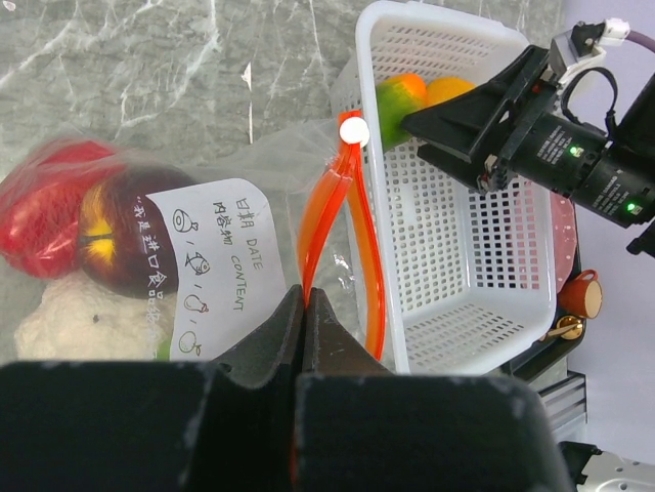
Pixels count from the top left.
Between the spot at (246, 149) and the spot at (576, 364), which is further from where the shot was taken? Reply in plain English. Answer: The spot at (576, 364), it's more distant.
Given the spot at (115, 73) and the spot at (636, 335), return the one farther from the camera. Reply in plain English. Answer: Probably the spot at (636, 335).
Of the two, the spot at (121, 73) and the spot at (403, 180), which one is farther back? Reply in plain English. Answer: The spot at (403, 180) is deeper.
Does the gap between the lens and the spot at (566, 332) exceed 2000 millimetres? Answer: no
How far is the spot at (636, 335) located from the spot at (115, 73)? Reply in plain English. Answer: They're about 834 millimetres apart.
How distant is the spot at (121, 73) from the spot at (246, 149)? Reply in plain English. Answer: 116 millimetres
